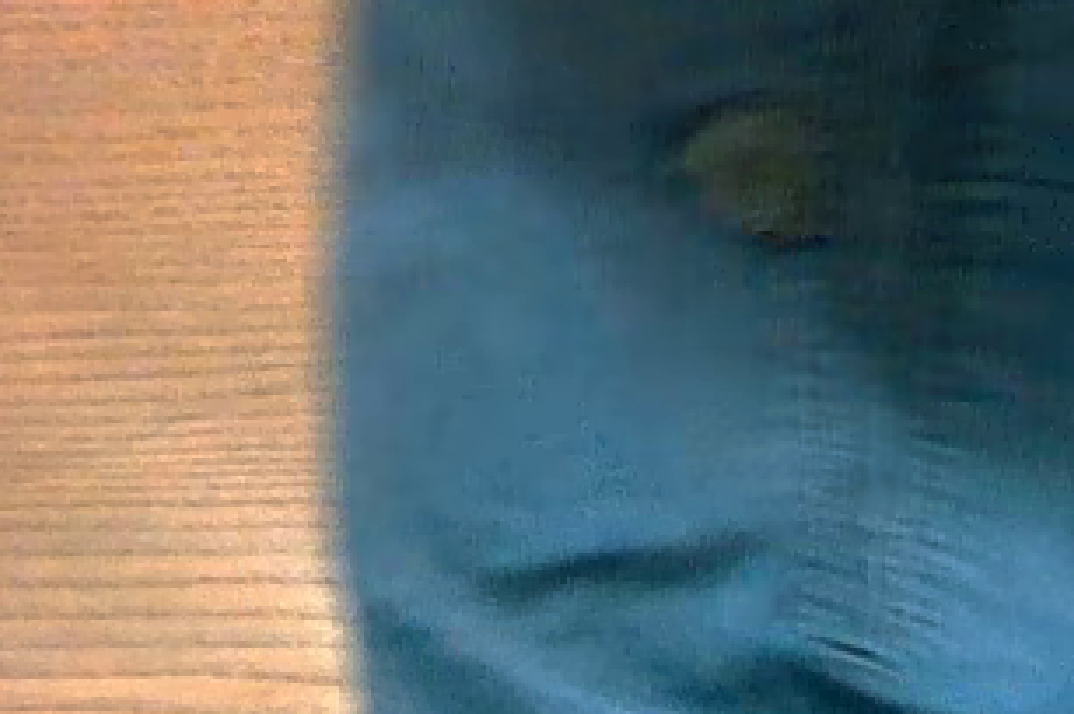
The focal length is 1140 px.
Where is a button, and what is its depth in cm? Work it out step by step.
Position in the image: (750, 159)
Edges: (750, 107), (759, 239)
Size in pixels = sqrt((759 - 750)^2 + (239 - 107)^2) = 132 px
True size ≈ 2.6 cm
Depth = focal length * true size / size in pixels = 1140 * 2.6 / 132 = 22.5 cm
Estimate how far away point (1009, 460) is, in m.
0.239
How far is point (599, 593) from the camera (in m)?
0.248
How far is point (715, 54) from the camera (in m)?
0.219
